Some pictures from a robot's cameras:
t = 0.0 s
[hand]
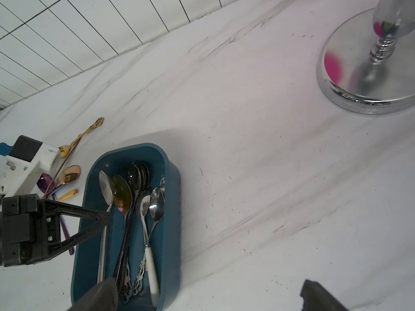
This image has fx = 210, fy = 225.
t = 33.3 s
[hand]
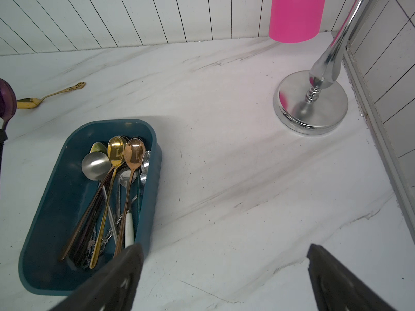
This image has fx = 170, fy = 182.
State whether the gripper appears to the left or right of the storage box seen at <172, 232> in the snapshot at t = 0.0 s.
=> right
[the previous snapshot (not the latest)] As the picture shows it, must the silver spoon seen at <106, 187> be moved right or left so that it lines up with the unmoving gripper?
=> right
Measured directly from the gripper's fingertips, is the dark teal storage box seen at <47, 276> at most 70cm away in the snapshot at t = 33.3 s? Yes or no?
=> Yes.
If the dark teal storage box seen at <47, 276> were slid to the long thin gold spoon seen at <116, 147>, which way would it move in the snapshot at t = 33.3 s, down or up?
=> up
